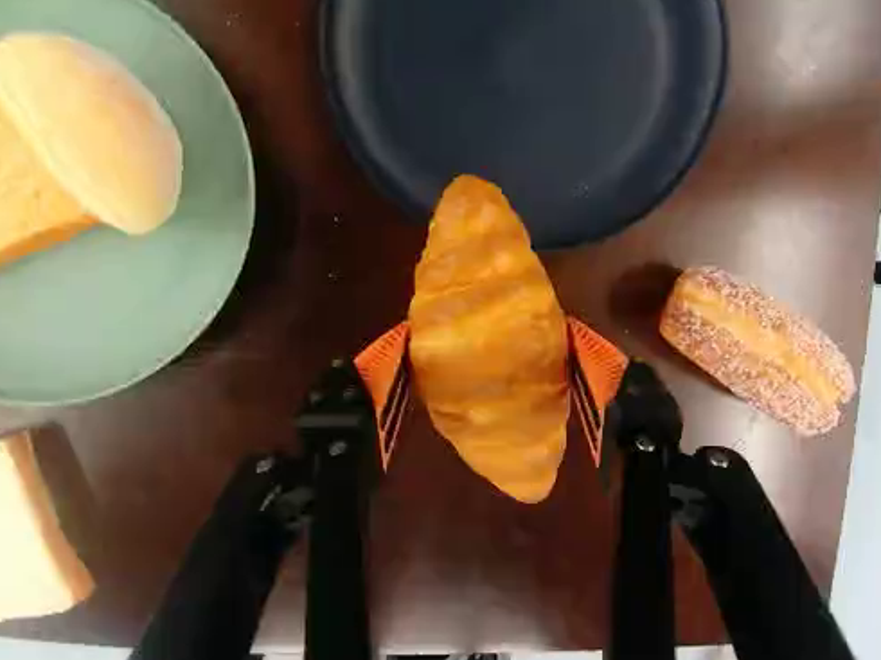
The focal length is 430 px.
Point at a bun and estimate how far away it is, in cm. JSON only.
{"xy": [85, 130], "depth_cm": 21.0}
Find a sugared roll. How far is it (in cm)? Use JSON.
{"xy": [761, 351], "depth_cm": 25.1}
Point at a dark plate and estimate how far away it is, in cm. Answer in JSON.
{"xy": [525, 35], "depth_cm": 28.0}
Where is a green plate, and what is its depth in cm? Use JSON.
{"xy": [166, 306], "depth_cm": 26.6}
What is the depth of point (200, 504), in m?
0.283
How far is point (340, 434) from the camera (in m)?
0.123
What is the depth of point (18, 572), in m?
0.256
